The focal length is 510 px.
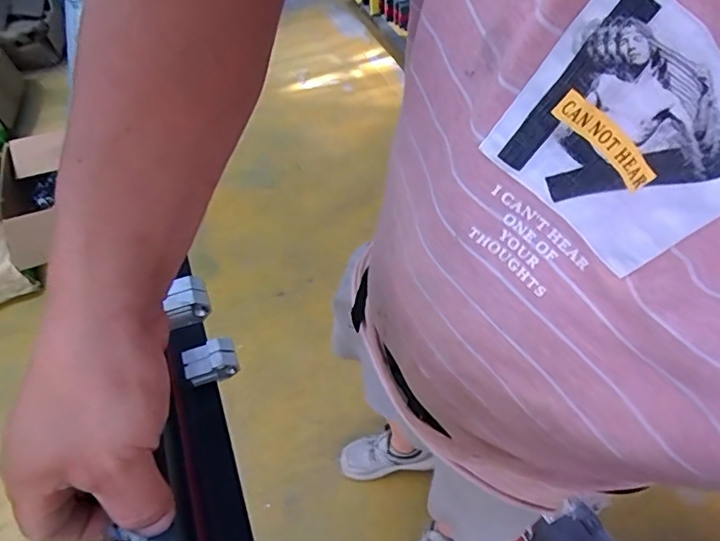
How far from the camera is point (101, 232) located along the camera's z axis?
0.213 m

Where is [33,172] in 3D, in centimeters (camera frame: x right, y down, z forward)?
(-113.1, -33.8, 178.6)

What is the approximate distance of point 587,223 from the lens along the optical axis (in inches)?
9.37

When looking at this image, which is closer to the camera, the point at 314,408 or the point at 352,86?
the point at 314,408

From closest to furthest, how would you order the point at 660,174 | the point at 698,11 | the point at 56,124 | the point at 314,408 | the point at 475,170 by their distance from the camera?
the point at 698,11 → the point at 660,174 → the point at 475,170 → the point at 314,408 → the point at 56,124

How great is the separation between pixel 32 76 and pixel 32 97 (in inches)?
7.17

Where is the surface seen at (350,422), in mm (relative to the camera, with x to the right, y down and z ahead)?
(-26, 413, 1377)

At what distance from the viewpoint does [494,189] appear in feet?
0.852

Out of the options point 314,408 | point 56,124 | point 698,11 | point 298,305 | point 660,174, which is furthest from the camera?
point 56,124

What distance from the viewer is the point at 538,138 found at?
0.760 ft

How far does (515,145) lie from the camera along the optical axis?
23.7 cm

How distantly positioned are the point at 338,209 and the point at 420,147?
4.999 ft

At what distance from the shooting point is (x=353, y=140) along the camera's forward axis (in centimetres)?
227.6

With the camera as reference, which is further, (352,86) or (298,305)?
(352,86)

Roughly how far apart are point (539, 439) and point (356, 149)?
205.3 centimetres

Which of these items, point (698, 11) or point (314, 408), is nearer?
point (698, 11)

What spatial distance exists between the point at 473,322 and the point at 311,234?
57.05 inches

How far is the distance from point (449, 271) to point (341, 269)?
1.398 metres

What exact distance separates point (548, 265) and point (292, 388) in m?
1.237

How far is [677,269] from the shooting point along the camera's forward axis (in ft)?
0.690

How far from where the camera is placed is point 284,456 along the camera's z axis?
1.274 meters

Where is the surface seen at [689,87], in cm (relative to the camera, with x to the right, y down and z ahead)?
(11.7, -6.5, 18.0)

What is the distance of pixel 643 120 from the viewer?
0.653ft
